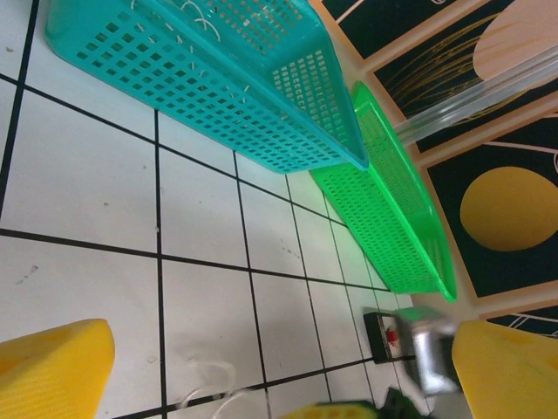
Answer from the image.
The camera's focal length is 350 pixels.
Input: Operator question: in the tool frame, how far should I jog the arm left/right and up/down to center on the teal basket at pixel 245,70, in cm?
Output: 2.5 centimetres to the left, 5.4 centimetres up
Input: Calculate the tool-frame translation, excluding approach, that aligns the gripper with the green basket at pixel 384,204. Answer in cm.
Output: 14.9 centimetres to the right, 13.6 centimetres down
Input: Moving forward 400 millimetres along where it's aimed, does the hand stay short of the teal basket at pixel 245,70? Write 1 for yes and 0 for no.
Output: 0
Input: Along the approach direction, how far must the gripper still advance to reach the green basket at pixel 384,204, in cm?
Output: 37.4 centimetres
